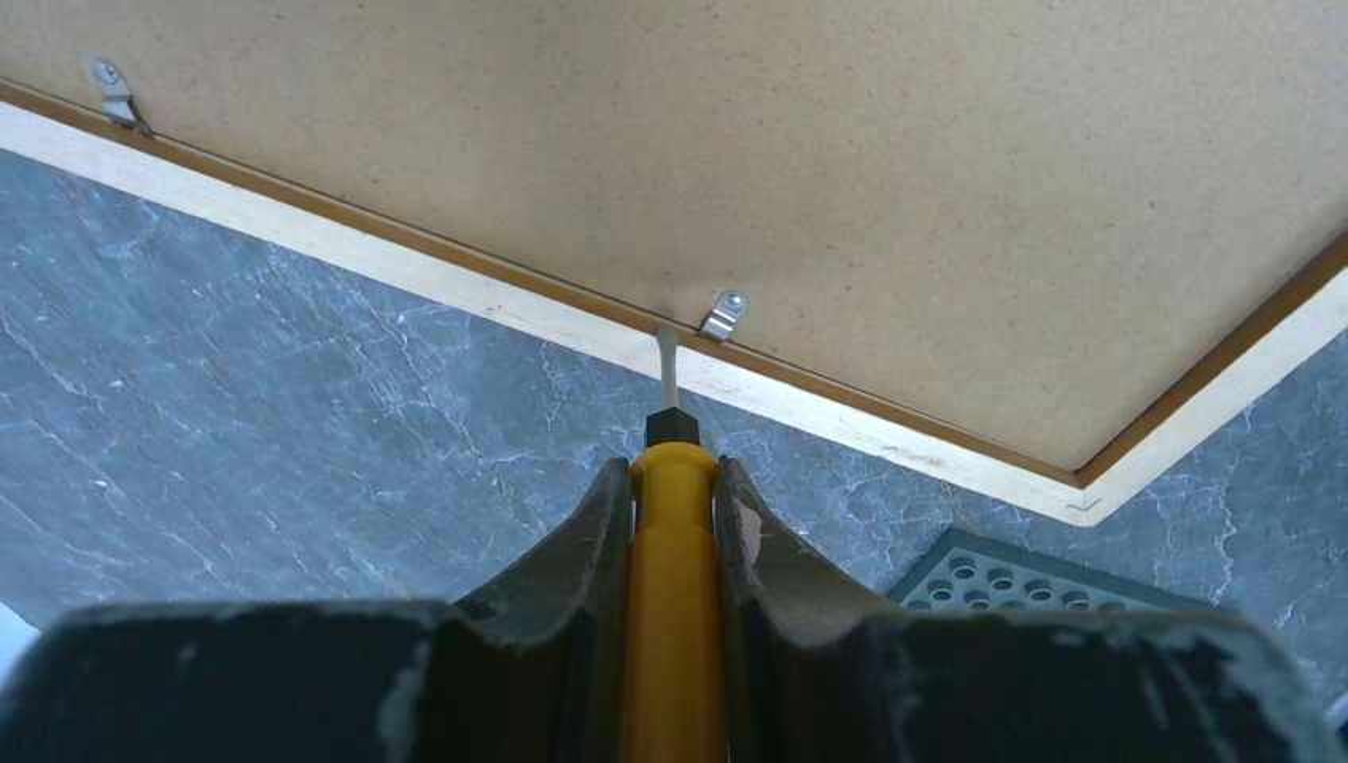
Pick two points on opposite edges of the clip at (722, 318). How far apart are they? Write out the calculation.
Physical size ≈ 1.6 cm
Opposite edges: (711, 338), (737, 292)
Size in the image = √((737 − 711)² + (338 − 292)²) = 53 px
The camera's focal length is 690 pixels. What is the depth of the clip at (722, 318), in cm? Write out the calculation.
Distance from the camera = focal length × physical size ÷ size in the image = 690 × 1.6 ÷ 53 = 20.8 cm
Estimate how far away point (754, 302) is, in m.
0.196
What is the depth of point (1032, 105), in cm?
15.3
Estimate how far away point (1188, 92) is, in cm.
14.7
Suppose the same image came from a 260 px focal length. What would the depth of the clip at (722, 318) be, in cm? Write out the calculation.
Distance from the camera = focal length × physical size ÷ size in the image = 260 × 1.6 ÷ 53 = 7.8 cm
